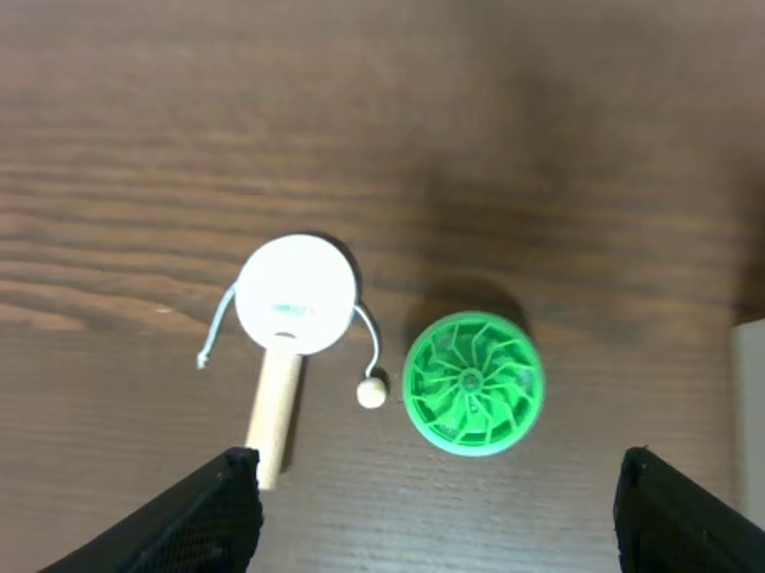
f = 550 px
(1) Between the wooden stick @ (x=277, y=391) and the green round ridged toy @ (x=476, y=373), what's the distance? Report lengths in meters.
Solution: I'd say 0.079 m.
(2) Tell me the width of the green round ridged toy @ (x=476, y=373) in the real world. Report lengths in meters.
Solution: Around 0.051 m, I'd say.
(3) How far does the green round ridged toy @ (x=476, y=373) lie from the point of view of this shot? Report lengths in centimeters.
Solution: Roughly 19.9 cm from the viewpoint.
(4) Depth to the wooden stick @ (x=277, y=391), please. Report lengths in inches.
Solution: 8.5 in or so.
